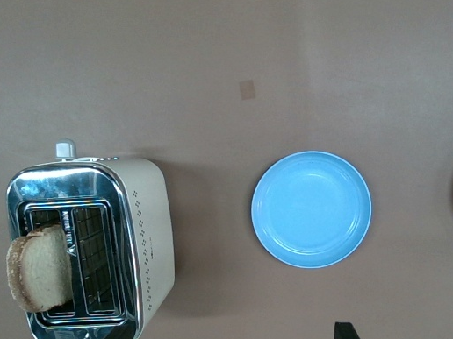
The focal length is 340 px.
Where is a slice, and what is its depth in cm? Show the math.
Location: (39, 267)
Edge pixels: (31, 231), (46, 310)
Span in pixels = sqrt((46 - 31)^2 + (310 - 231)^2) = 80 px
True span ≈ 9.7 cm
Depth = focal length * true span / span in pixels = 340 * 9.7 / 80 = 41.2 cm
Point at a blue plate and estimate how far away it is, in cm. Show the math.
Location: (312, 201)
Edge pixels: (251, 209), (370, 209)
Span in pixels = 370 - 251 = 119 px
True span ≈ 19.9 cm
Depth = focal length * true span / span in pixels = 340 * 19.9 / 119 = 56.9 cm
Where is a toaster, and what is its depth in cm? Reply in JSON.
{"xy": [109, 201], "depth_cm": 40.7}
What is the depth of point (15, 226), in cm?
41.5
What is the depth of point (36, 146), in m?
0.581
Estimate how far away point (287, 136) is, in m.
0.570
